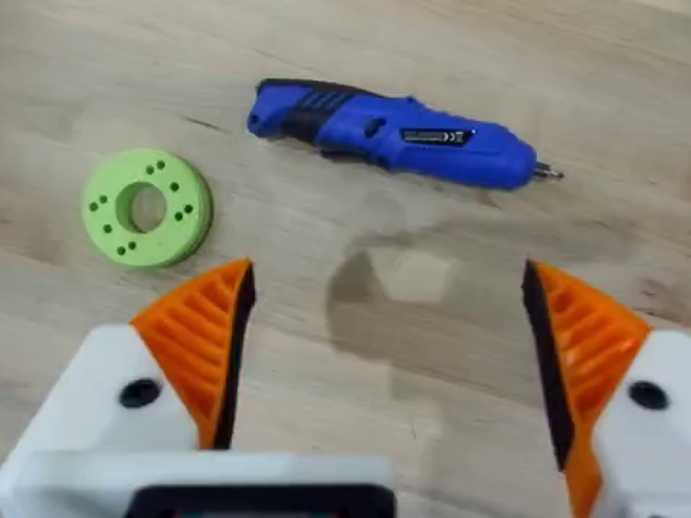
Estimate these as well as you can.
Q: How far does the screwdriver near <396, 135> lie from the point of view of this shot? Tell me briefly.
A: 14.0 inches.
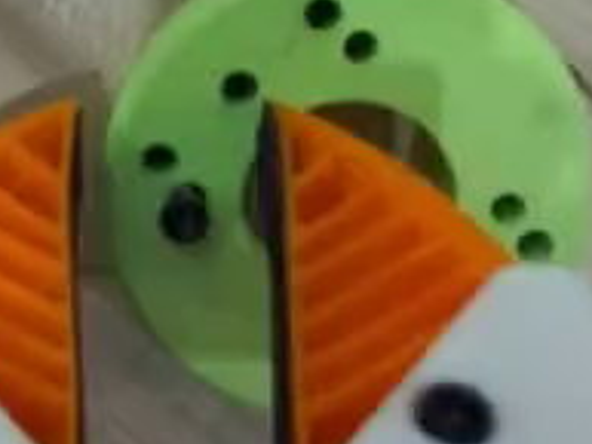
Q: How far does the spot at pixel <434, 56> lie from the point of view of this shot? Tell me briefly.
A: 7.2 inches.
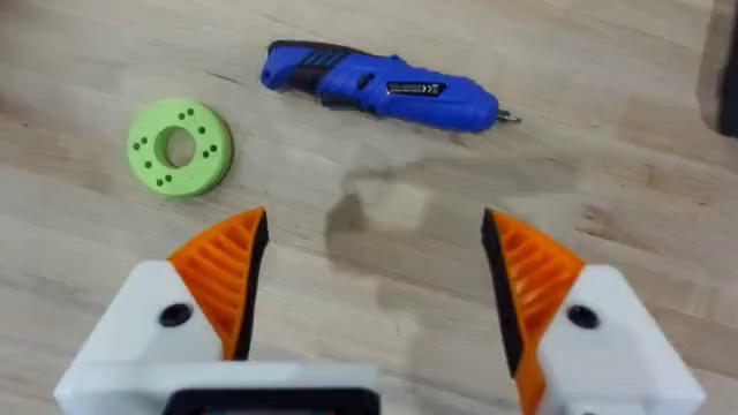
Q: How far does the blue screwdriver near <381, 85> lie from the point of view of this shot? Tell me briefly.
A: 13.7 inches.
